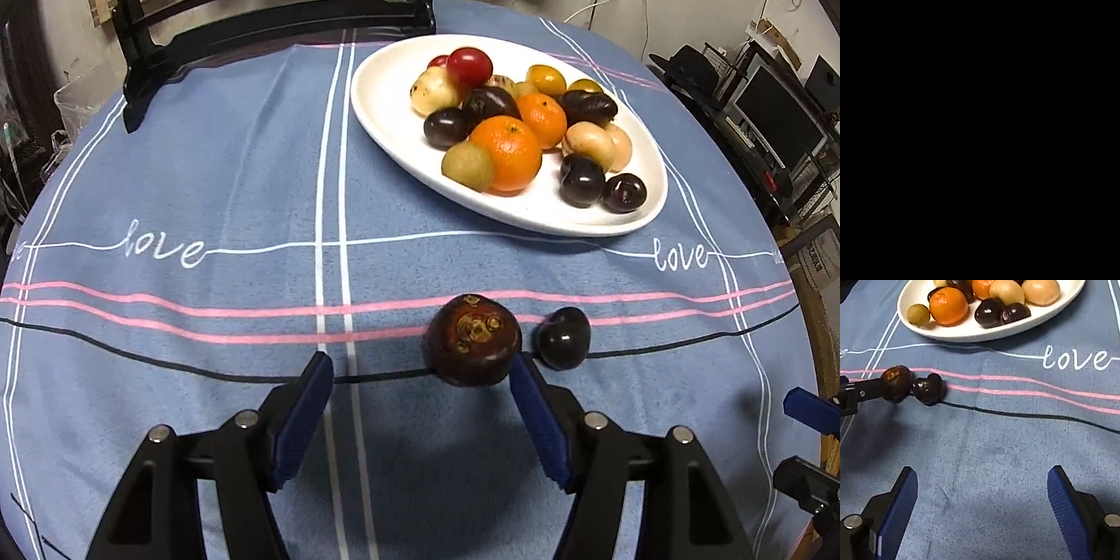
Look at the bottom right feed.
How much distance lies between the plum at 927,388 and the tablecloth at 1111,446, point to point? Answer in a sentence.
The plum at 927,388 and the tablecloth at 1111,446 are 17.1 centimeters apart.
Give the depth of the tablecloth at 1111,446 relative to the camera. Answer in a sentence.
The tablecloth at 1111,446 is at a depth of 17.2 centimeters.
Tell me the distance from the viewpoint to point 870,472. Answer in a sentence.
Along the camera's viewing axis, point 870,472 is 23.3 centimeters out.
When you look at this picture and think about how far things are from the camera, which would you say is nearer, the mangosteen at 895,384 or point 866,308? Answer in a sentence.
Between the mangosteen at 895,384 and point 866,308, the lens is nearest to the mangosteen at 895,384.
